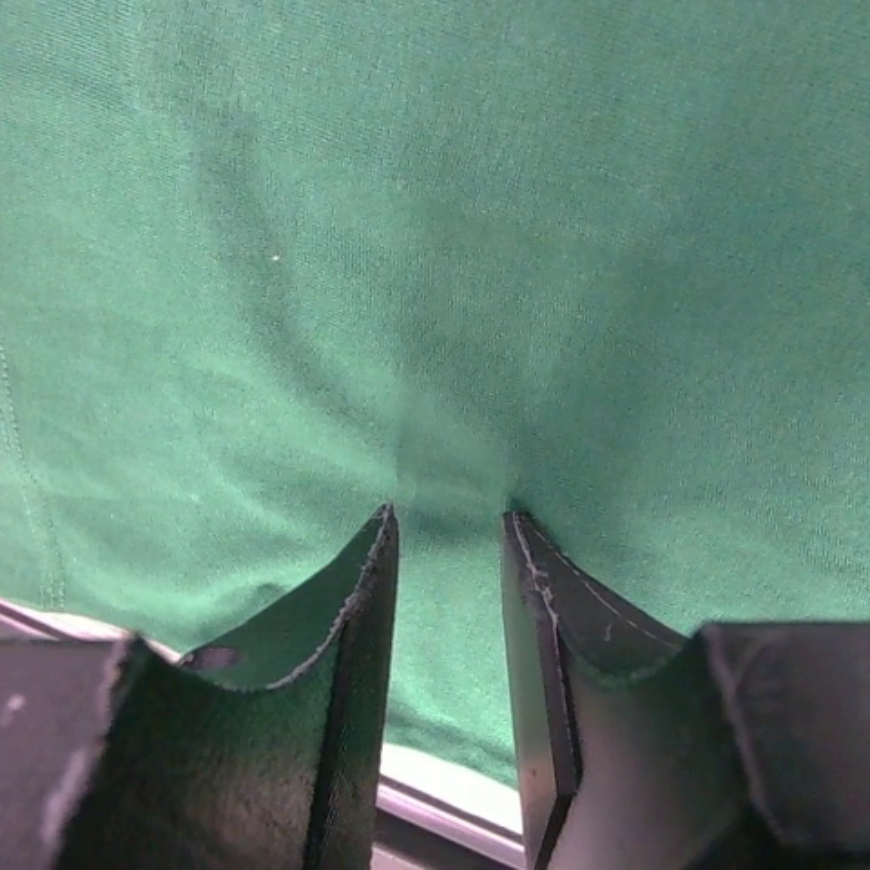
Question: am i left of the green cloth at (x=673, y=276)
True or false?
Answer: True

